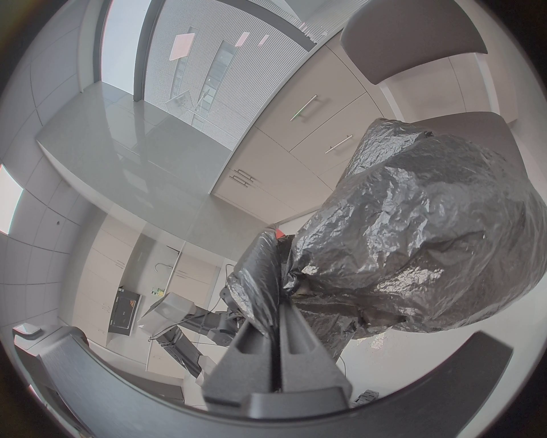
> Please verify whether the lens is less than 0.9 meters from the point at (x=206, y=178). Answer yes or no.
no
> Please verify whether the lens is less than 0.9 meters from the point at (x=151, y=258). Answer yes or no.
no
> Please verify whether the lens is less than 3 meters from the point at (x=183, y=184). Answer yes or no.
yes
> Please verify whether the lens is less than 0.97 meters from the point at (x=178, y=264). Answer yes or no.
no
